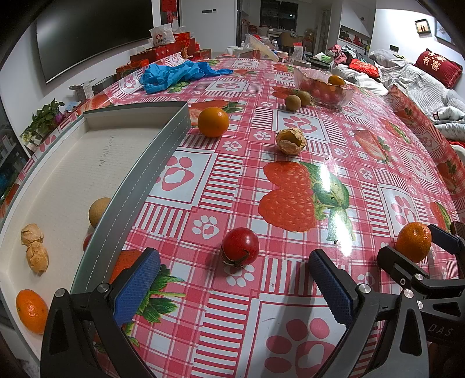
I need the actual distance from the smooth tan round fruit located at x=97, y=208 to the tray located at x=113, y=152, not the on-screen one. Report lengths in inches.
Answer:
4
